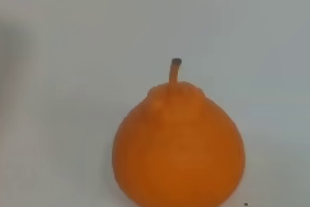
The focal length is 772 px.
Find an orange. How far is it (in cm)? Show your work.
Pixel: (177, 153)
Edges: (132, 110), (232, 193)
Size in pixels = sqrt((232 - 132)**2 + (193 - 110)**2) = 130 px
True size ~ 8.1 cm
Distance from the camera = focal length * true size / size in pixels = 772 * 8.1 / 130 = 48.1 cm
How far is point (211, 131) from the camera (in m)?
0.476
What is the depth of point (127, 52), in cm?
61.5
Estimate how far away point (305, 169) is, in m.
0.531
